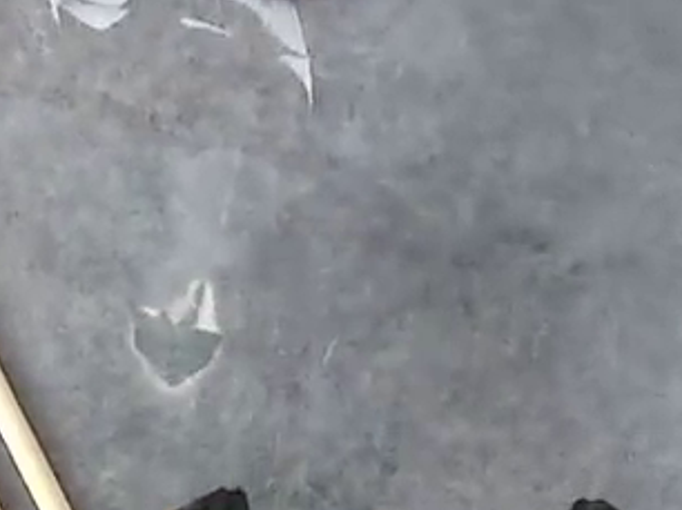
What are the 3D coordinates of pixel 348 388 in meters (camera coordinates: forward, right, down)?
(0.211, 0.002, 0.028)

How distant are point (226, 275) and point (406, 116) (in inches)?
2.00

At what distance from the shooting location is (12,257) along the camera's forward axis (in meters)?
0.211

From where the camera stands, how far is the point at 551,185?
0.217m

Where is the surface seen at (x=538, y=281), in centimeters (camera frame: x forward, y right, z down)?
(21.5, 4.2, 0.6)

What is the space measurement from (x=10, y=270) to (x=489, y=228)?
101 mm

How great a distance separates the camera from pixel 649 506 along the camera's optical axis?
21.1cm

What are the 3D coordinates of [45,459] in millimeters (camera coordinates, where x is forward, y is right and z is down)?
(205, -61, 43)

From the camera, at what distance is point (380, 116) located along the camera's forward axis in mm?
217

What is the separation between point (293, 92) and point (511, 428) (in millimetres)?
85

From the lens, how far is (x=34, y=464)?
8.03 inches

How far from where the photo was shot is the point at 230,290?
0.212m

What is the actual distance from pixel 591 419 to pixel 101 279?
10.8cm

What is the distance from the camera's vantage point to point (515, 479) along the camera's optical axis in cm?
21.0

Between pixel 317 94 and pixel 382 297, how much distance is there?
0.045 meters

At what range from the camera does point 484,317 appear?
0.701 feet

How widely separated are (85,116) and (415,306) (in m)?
0.080

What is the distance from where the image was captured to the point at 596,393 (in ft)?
0.699
